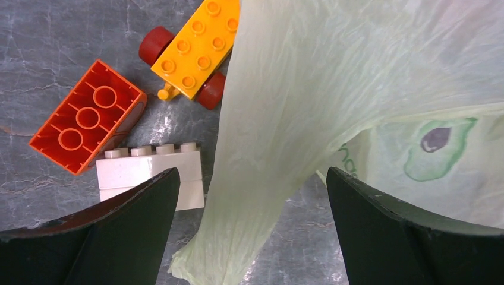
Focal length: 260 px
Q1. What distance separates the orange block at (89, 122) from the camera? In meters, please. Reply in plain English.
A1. The estimated depth of the orange block at (89, 122) from the camera is 0.155 meters.

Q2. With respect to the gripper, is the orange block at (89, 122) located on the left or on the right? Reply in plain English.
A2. Aligning the TCP with the orange block at (89, 122) requires a shift to the left.

